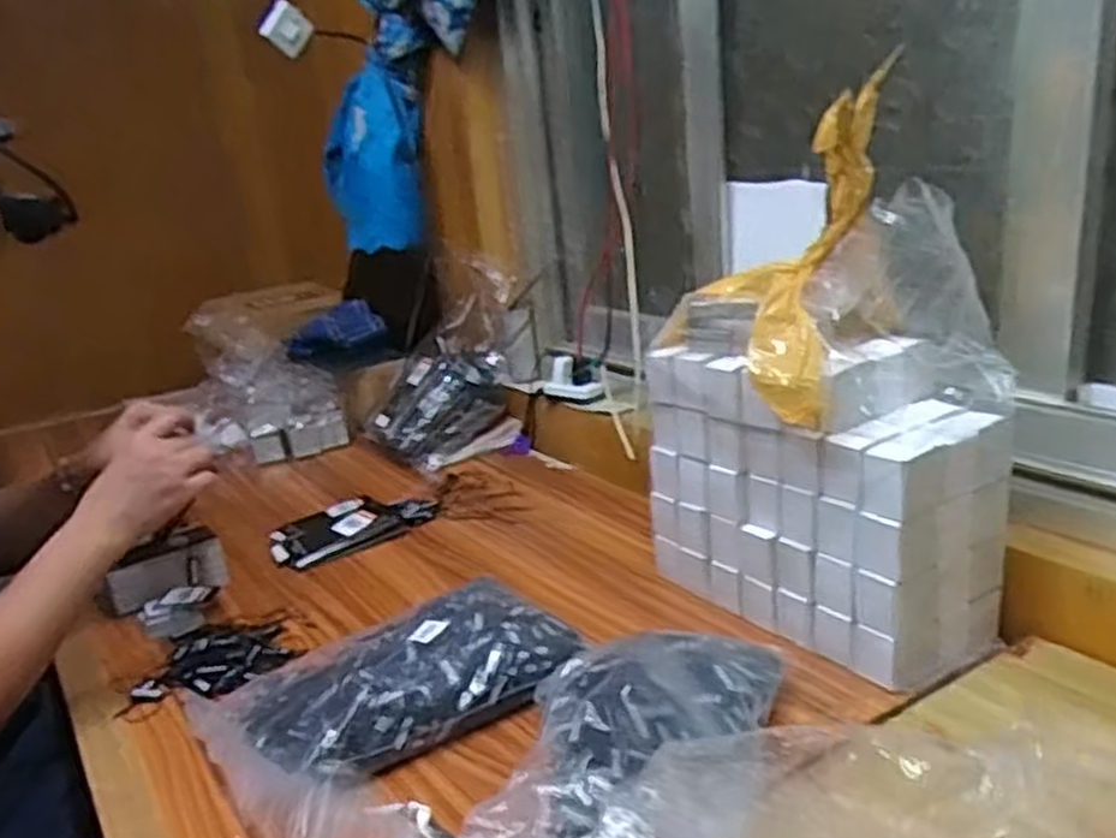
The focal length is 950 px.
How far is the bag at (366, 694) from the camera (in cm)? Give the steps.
Edge pixels: (255, 752), (553, 615)
Actual size ≈ 25.3 cm
Size in the image = √((553 - 255)² + (752 - 615)²) = 328 px
Depth = focal length · actual size / size in the image = 950 · 25.3 / 328 = 73.3 cm
